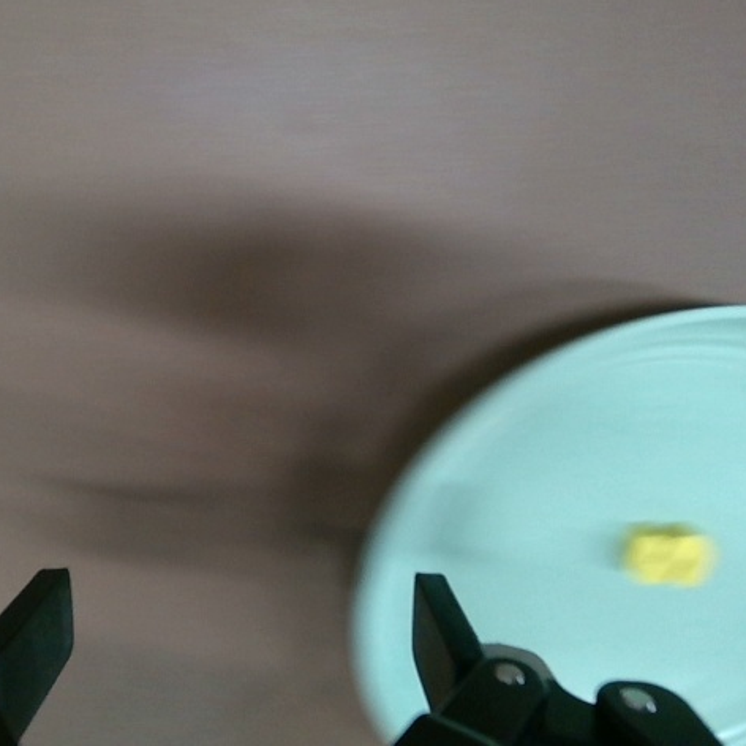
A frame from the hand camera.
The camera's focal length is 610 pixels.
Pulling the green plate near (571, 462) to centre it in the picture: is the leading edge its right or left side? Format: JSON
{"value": "left"}
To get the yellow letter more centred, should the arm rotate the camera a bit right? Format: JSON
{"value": "yes"}
